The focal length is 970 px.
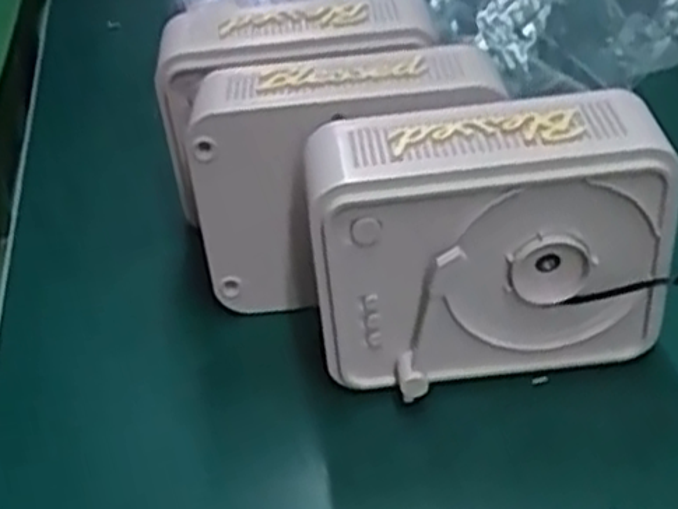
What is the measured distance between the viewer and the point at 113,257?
1.644 ft

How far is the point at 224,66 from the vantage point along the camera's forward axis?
411 mm

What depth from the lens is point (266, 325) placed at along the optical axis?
0.410 m

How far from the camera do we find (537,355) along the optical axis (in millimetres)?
367

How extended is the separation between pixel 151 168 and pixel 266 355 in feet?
0.791

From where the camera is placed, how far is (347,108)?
0.355 m

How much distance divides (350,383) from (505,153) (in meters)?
0.108

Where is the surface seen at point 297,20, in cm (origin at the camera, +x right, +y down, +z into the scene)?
(-1.9, -10.3, 42.5)

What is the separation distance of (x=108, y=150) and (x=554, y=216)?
1.095ft

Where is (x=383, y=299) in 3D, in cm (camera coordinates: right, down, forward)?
(1.6, 1.6, 34.7)

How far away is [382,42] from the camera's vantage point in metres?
0.404

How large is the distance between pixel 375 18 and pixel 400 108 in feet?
0.273

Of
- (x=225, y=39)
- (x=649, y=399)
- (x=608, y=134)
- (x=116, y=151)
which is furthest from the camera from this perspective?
(x=116, y=151)

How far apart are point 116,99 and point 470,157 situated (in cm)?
25.7

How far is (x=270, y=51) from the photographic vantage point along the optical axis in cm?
40.8

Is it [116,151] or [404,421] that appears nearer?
[404,421]

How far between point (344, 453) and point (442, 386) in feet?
0.148

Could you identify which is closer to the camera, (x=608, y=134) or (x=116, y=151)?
(x=608, y=134)

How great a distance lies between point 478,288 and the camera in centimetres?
34.1

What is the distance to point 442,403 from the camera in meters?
0.371

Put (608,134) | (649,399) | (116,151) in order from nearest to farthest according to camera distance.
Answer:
(608,134), (649,399), (116,151)

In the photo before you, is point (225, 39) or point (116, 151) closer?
point (225, 39)

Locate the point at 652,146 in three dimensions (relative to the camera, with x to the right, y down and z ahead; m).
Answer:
(0.102, -0.035, 0.320)
